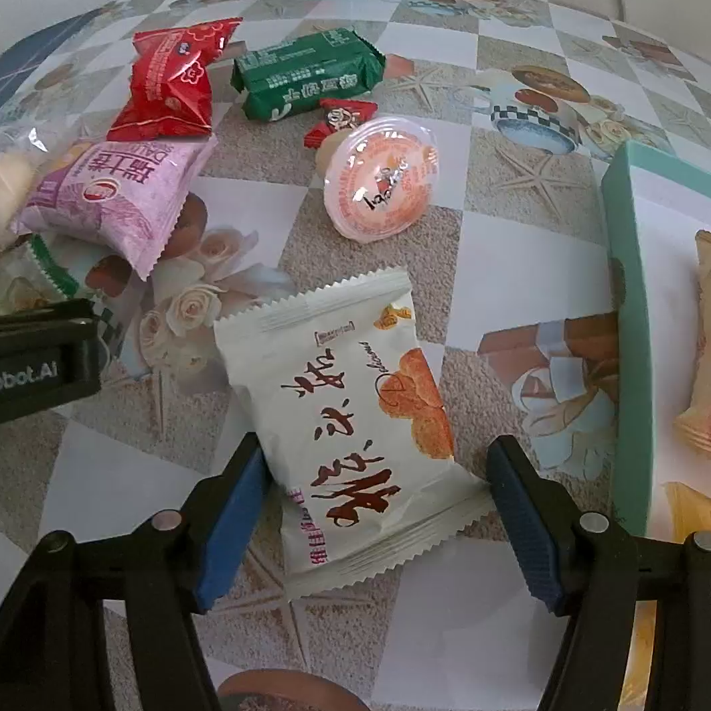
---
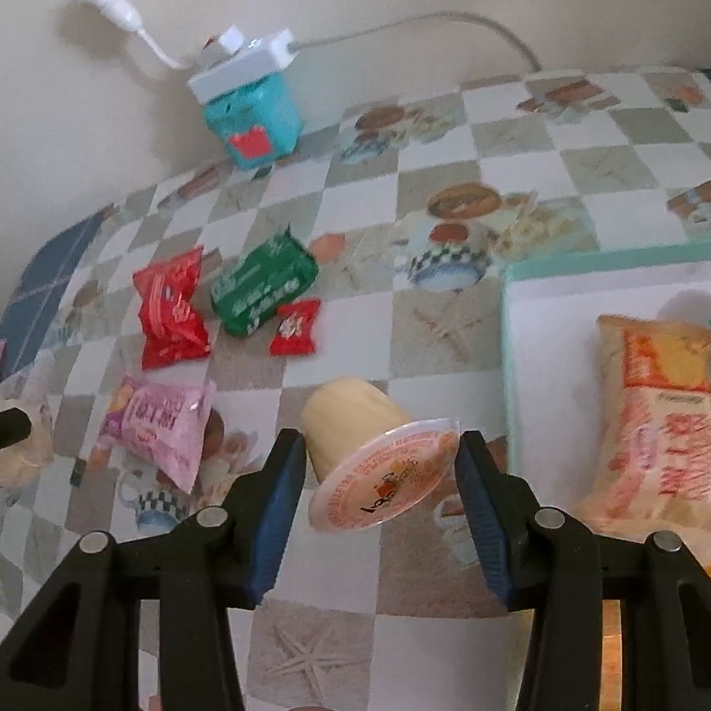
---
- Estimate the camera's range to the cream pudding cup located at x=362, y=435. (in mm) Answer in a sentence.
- The z-distance from the camera to the cream pudding cup located at x=362, y=435 is 102 mm.
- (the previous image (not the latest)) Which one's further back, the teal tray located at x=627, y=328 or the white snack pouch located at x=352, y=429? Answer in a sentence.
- Of the teal tray located at x=627, y=328 and the white snack pouch located at x=352, y=429, the more distant from the viewpoint is the teal tray.
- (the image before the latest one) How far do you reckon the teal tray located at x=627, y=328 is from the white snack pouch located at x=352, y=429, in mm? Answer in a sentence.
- The actual distance between the teal tray located at x=627, y=328 and the white snack pouch located at x=352, y=429 is close to 103 mm.
